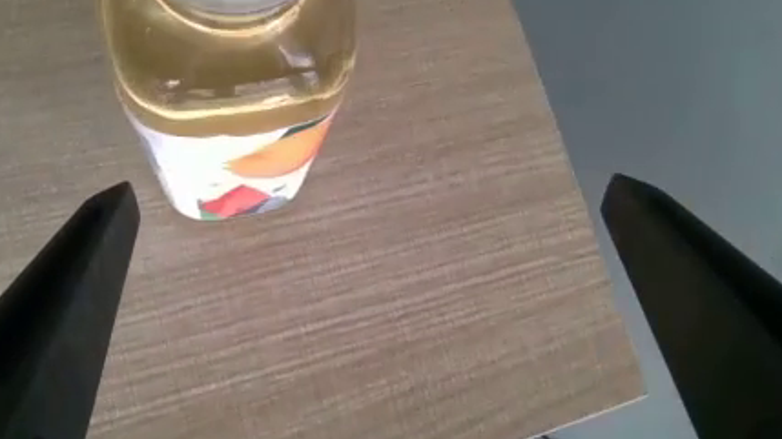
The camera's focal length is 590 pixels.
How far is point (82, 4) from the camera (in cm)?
27.6
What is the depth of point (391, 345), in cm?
26.8
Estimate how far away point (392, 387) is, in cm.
26.3
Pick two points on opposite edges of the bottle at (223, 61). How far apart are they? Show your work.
Real size ≈ 5.8 cm
Endpoints: (112, 61), (352, 61)
Apparent size = 352 - 112 = 240 px
